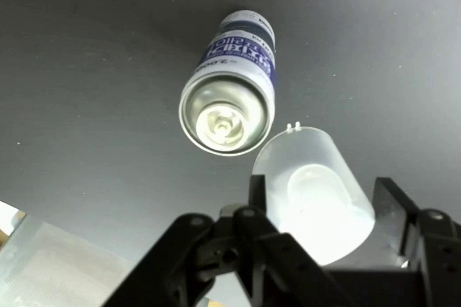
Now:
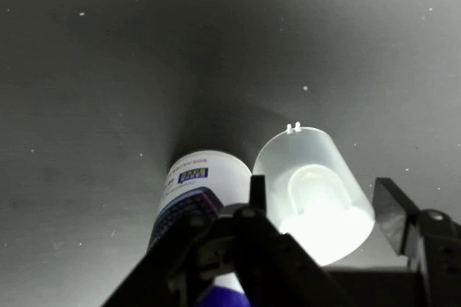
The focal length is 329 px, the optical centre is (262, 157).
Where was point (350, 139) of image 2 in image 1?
[306, 37]
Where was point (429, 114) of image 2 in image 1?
[356, 36]
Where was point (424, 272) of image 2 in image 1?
on the gripper
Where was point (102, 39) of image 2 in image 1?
out of view
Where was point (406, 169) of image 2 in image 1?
[335, 74]
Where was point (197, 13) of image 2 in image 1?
out of view
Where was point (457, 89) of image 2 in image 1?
[375, 23]
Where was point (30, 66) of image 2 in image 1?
out of view
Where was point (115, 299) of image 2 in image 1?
on the gripper
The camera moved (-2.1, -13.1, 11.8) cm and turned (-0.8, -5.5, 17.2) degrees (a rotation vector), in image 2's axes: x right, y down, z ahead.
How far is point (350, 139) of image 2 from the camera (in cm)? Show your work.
In image 1: (306, 37)
Lens distortion: small
Corrected for the turn = (306, 37) rotated by (0.8, 5.5, -17.2) degrees = (299, 18)
Parallax in y = 18 − 139 = -121 px
Pixels from centre = 18 − 157 = -139 px
Depth = (focal length × move down − pixels from centre × move ahead) ÷ parallax = (329 × (-13.1) − (-139) × 11.8) ÷ (-121) = (-4309.9 − (-1640.2)) ÷ (-121) = -2669.7 ÷ (-121) = 22.1 cm
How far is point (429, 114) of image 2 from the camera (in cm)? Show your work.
In image 1: (356, 36)
Lens distortion: small
Corrected for the turn = (356, 36) rotated by (0.8, 5.5, -17.2) degrees = (349, -1)
Parallax in y = -1 − 114 = -115 px
Pixels from centre = -1 − 157 = -158 px
Depth = (focal length × move down − pixels from centre × move ahead) ÷ parallax = (329 × (-13.1) − (-158) × 11.8) ÷ (-115) = (-4309.9 − (-1864.4)) ÷ (-115) = -2445.5 ÷ (-115) = 21.3 cm
